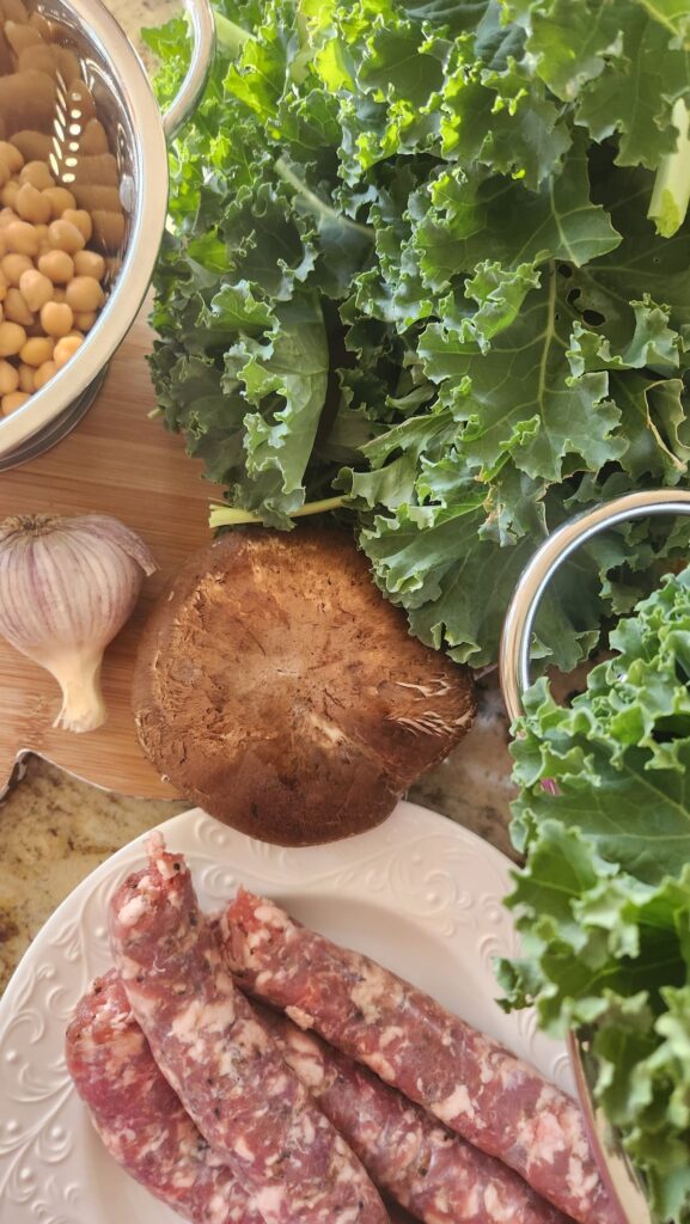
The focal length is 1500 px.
camera to the portobello mushroom cap distance pls
48.8 centimeters.

will need to grip the portobello mushroom cap, how wide is it
That'd be about 10.2 centimeters.

